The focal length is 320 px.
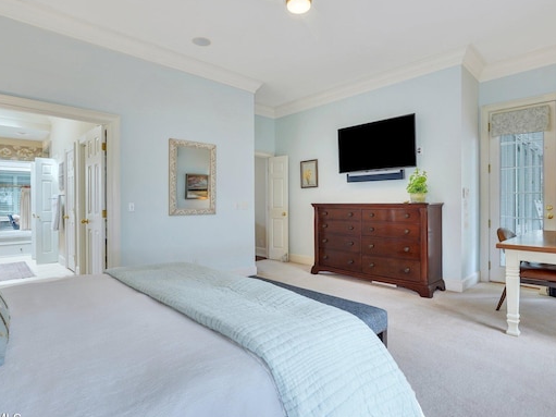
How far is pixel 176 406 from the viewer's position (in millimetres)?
785

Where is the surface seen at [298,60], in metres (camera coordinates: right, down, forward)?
(0.27, -1.87, 4.06)

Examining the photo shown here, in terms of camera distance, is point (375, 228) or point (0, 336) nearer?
point (0, 336)

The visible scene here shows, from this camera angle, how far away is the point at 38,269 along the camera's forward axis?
5.59 metres

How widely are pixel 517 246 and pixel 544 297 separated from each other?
169 centimetres

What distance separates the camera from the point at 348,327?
1.22 metres

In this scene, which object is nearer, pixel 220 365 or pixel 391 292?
pixel 220 365

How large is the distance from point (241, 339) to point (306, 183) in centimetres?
471

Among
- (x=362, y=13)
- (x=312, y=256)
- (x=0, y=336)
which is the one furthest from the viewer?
(x=312, y=256)

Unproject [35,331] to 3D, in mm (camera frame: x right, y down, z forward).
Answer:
(-902, 458, 1216)

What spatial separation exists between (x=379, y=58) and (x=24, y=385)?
4.37 meters

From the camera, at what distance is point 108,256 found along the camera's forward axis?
138 inches

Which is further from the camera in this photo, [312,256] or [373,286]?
[312,256]

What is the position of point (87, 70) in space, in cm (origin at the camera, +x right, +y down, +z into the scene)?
(-195, -142, 334)

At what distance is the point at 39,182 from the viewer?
615 cm

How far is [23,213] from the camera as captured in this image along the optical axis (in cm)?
764

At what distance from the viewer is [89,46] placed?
11.0 feet

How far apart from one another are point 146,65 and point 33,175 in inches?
166

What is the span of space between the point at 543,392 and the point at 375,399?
1466 millimetres

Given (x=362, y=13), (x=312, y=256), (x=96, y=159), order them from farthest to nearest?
(x=312, y=256) > (x=96, y=159) > (x=362, y=13)

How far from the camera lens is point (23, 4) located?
2.90 metres

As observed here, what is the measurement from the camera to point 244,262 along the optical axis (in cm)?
472

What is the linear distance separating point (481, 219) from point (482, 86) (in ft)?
5.88
